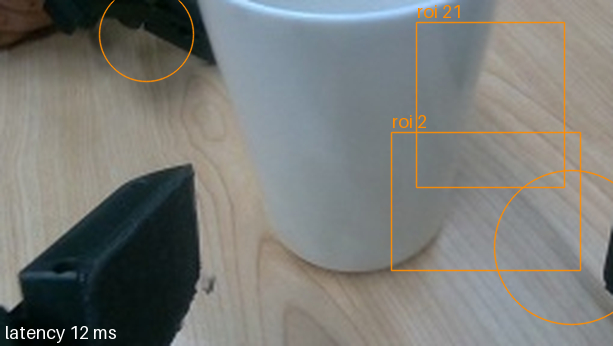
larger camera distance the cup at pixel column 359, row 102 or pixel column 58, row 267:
The cup at pixel column 359, row 102
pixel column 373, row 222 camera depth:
14.7 cm
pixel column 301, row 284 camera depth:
17.3 cm
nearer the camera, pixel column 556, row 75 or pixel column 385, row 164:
Pixel column 385, row 164
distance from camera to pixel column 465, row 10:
9.8 cm
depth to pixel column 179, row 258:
8.8 cm
